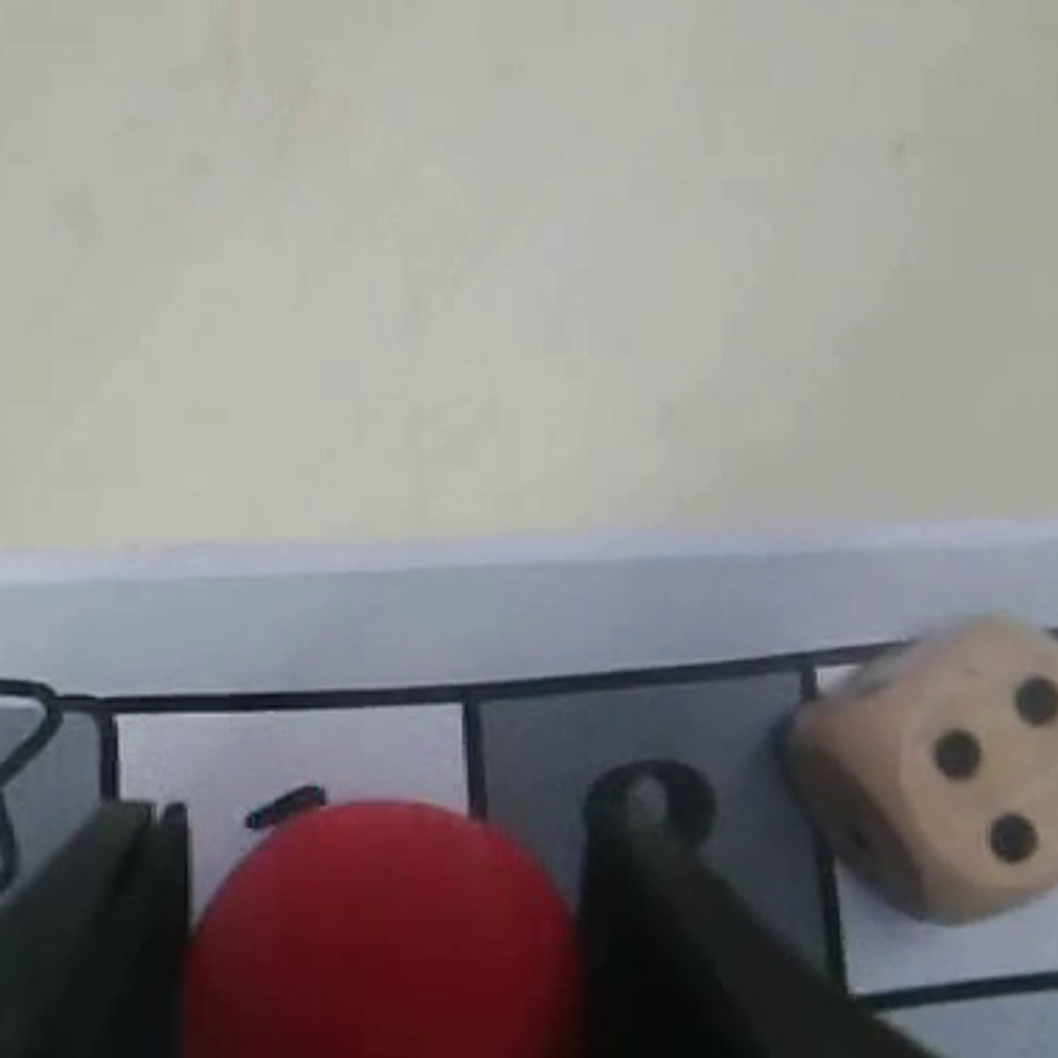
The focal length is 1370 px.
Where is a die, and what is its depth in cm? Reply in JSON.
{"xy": [964, 771], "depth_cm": 15.5}
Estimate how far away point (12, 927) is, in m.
0.092
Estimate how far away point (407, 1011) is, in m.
0.108
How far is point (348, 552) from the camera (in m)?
0.181
